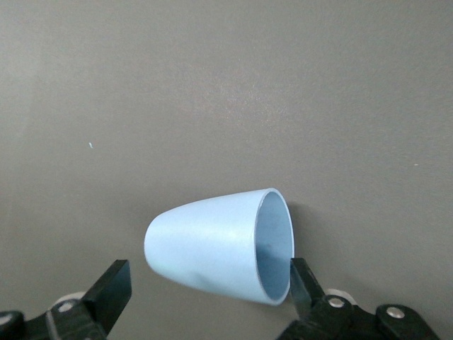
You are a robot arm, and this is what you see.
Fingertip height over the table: 8.5 centimetres
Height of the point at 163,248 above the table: 7.1 centimetres
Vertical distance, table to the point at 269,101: 0.0 centimetres
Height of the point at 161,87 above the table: 0.0 centimetres
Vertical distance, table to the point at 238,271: 8.3 centimetres
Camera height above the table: 23.3 centimetres
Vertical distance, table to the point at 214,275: 7.9 centimetres
